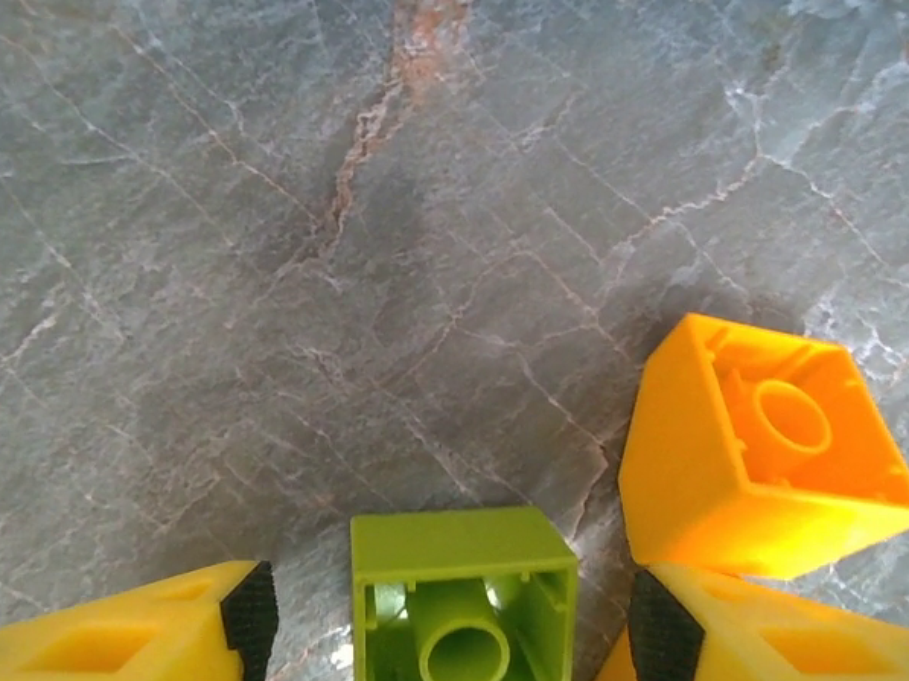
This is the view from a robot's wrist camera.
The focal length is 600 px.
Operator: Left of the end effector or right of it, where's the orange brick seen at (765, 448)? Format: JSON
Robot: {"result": "right"}
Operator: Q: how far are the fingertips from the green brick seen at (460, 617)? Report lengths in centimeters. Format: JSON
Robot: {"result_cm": 0.9}
